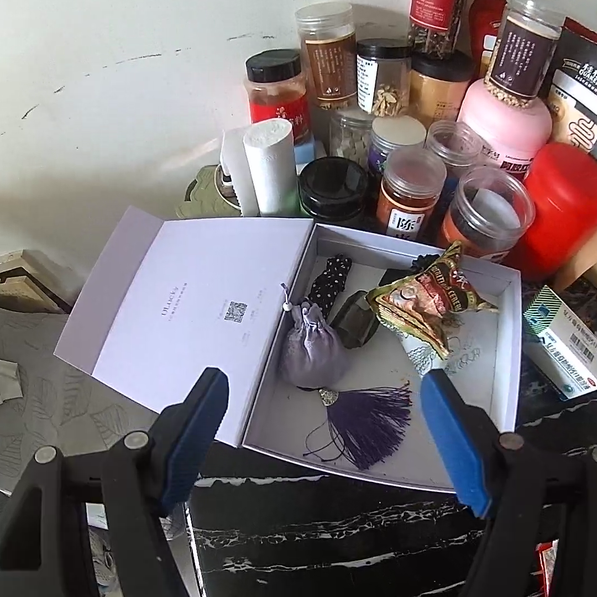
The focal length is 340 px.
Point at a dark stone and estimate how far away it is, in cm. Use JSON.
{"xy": [358, 318], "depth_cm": 30.2}
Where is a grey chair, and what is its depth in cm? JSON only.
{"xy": [52, 375], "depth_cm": 54.5}
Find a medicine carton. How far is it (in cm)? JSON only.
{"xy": [565, 348], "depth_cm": 26.1}
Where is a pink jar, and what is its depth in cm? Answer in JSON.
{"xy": [504, 121], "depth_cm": 28.3}
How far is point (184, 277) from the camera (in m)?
0.345
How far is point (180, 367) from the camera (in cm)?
28.6
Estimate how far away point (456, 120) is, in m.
0.354
